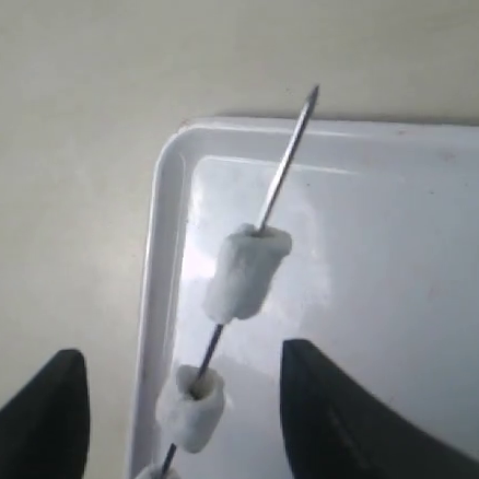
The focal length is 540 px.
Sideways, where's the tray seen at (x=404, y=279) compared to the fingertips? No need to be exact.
right 84 millimeters
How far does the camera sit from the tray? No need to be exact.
around 202 millimeters
